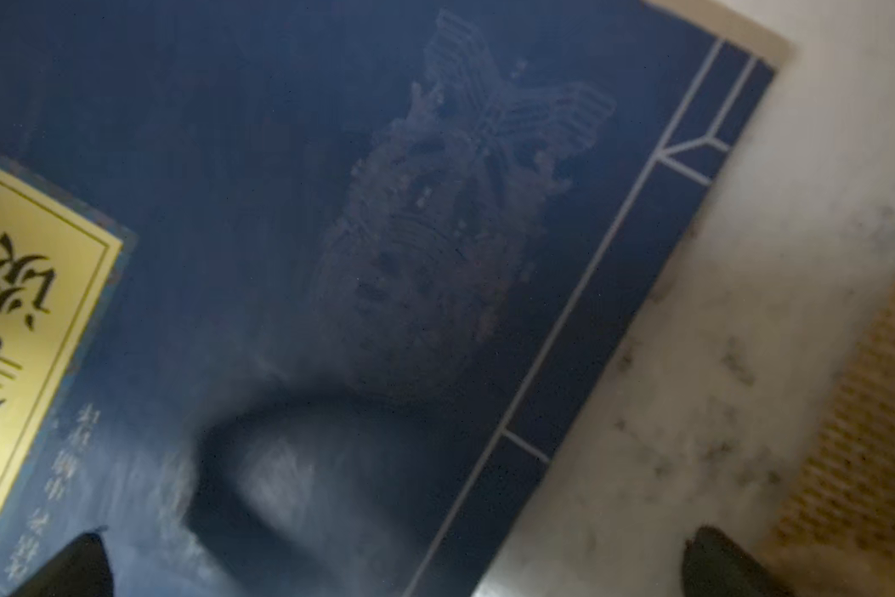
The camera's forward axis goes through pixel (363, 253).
> What is the position of the yellow label relative to the gripper's fingertip point, as x, y, z in inches with camera axes x right, y down, z forward?
(-3.0, -1.6, 0.7)
> Using camera axes x right, y down, z forward, what displacement in inches would take the gripper's fingertips to the navy book?
(-0.5, -2.6, 0.4)
